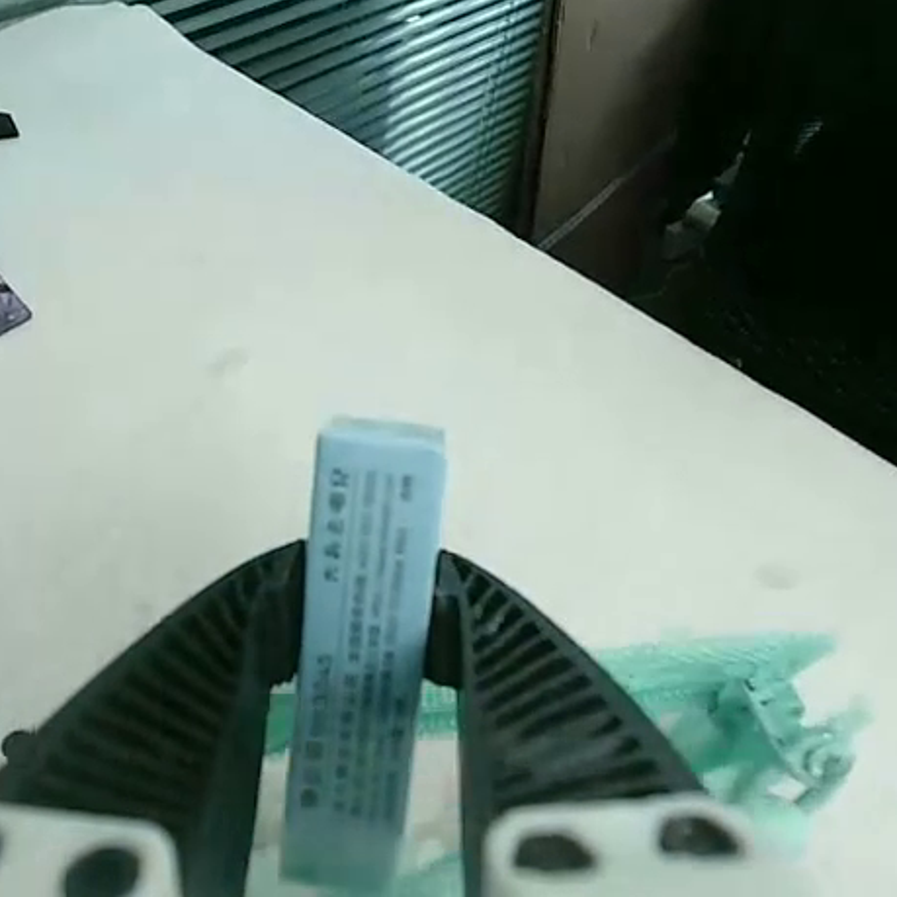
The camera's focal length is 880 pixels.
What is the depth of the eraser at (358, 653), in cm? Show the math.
Physical size ≈ 1.7 cm
Edges: (301, 648), (423, 660)
Size in the image = √((423 - 301)² + (660 - 648)²) = 123 px
Distance = focal length · physical size / size in the image = 880 · 1.7 / 123 = 12.2 cm
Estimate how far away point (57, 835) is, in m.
0.075
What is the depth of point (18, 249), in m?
0.446
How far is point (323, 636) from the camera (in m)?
0.126
